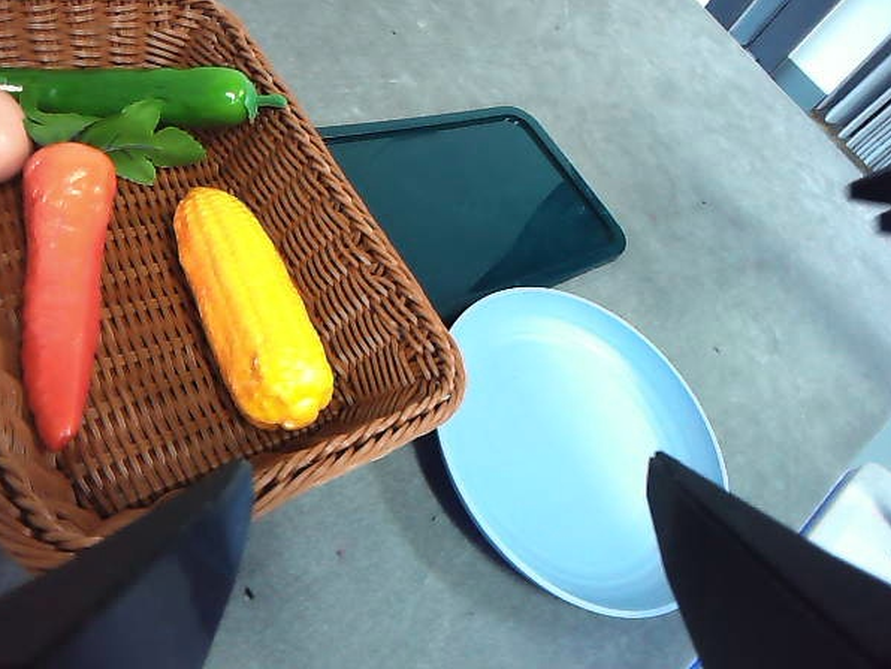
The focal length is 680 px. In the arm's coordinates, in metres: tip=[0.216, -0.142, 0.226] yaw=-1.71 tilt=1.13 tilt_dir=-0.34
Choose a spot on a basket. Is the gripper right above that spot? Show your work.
Basket: at (163, 422)
Where the gripper would land: below the image
Error right in the image ≈ -0.063 m
Error up in the image ≈ 0.105 m
Image right, in the arm's axes = (cos(yaw), sin(yaw)) = (cos(-1.71), sin(-1.71)) = (-0.139, -0.990)
Image up, in the arm's axes = (-sin(yaw), cos(yaw)) = (0.990, -0.139)
Move = error right * image right + error up * image up = -0.063 * (-0.139, -0.990) + 0.105 * (0.990, -0.139) = (0.113, 0.048) m
Goal = tip + move = (0.216, -0.142) + (0.113, 0.048) = (0.329, -0.094) m
Length of the move = sqrt(0.113^2 + 0.048^2) = 0.123 m
Lined up (within 0.02 m)? 0.123 >= 0.02, so no
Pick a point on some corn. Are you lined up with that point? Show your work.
Corn: at (263, 338)
Where the gripper would land: below the image
Error right in the image ≈ -0.032 m
Error up in the image ≈ 0.129 m
Image right, in the arm's axes = (cos(yaw), sin(yaw)) = (cos(-1.71), sin(-1.71)) = (-0.139, -0.990)
Image up, in the arm's axes = (-sin(yaw), cos(yaw)) = (0.990, -0.139)
Move = error right * image right + error up * image up = -0.032 * (-0.139, -0.990) + 0.129 * (0.990, -0.139) = (0.132, 0.014) m
Goal = tip + move = (0.216, -0.142) + (0.132, 0.014) = (0.348, -0.128) m
Length of the move = sqrt(0.132^2 + 0.014^2) = 0.133 m
Lined up (within 0.02 m)? 0.133 >= 0.02, so no
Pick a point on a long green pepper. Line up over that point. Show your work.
Long green pepper: at (199, 96)
Where the gripper would land: below the image
Error right in the image ≈ -0.093 m
Error up in the image ≈ 0.264 m
Image right, in the arm's axes = (cos(yaw), sin(yaw)) = (cos(-1.71), sin(-1.71)) = (-0.139, -0.990)
Image up, in the arm's axes = (-sin(yaw), cos(yaw)) = (0.990, -0.139)
Move = error right * image right + error up * image up = -0.093 * (-0.139, -0.990) + 0.264 * (0.990, -0.139) = (0.274, 0.055) m
Goal = tip + move = (0.216, -0.142) + (0.274, 0.055) = (0.490, -0.087) m
Length of the move = sqrt(0.274^2 + 0.055^2) = 0.279 m
Lined up already (within 0.02 m)? 0.279 >= 0.02, so no
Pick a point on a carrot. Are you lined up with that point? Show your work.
Carrot: at (71, 175)
Where the gripper would land: below the image
Error right in the image ≈ -0.129 m
Error up in the image ≈ 0.188 m
Image right, in the arm's axes = (cos(yaw), sin(yaw)) = (cos(-1.71), sin(-1.71)) = (-0.139, -0.990)
Image up, in the arm's axes = (-sin(yaw), cos(yaw)) = (0.990, -0.139)
Move = error right * image right + error up * image up = -0.129 * (-0.139, -0.990) + 0.188 * (0.990, -0.139) = (0.204, 0.102) m
Goal = tip + move = (0.216, -0.142) + (0.204, 0.102) = (0.420, -0.040) m
Length of the move = sqrt(0.204^2 + 0.102^2) = 0.228 m
Lined up (within 0.02 m)? 0.228 >= 0.02, so no
